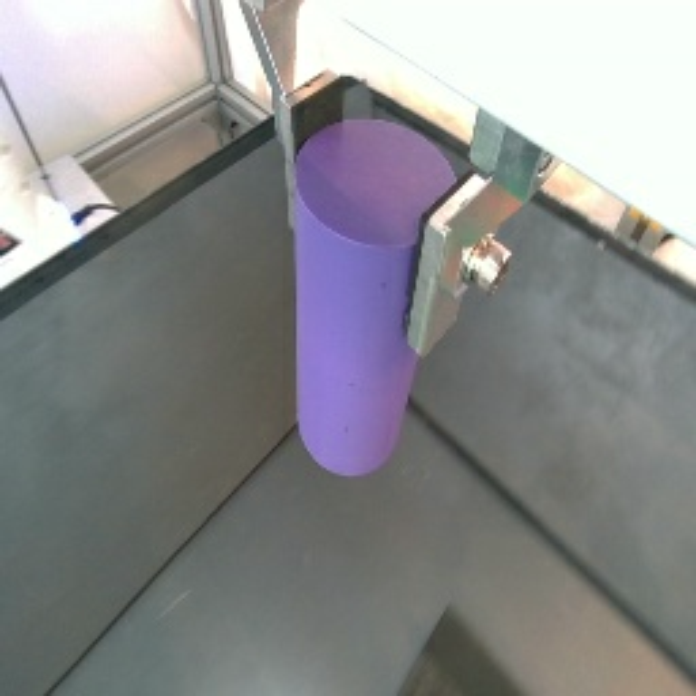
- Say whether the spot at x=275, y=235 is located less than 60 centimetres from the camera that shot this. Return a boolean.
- true
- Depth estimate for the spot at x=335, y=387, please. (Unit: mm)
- ~163 millimetres
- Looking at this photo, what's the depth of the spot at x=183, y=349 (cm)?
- ~40.0 centimetres
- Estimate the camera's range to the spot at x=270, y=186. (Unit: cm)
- ~44.6 centimetres
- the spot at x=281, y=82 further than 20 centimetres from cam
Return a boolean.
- false
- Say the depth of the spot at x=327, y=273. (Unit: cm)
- ~13.2 centimetres
